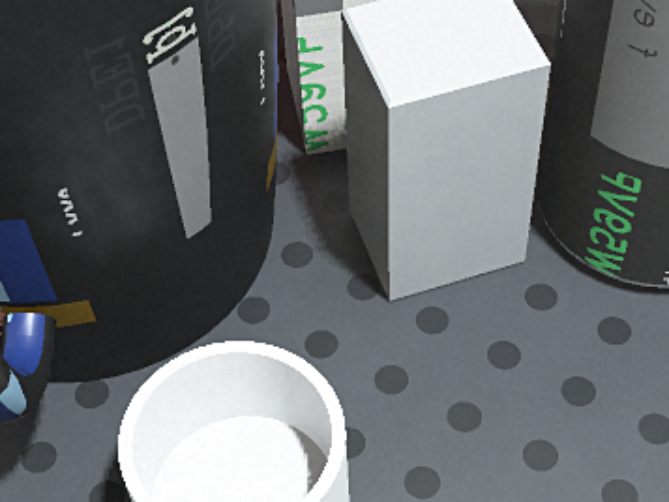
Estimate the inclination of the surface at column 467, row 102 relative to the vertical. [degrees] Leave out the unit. 0
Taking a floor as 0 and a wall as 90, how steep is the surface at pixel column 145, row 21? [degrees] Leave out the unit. 89
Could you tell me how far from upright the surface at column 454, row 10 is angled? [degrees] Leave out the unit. 90
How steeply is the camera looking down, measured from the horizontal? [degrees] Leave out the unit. 53
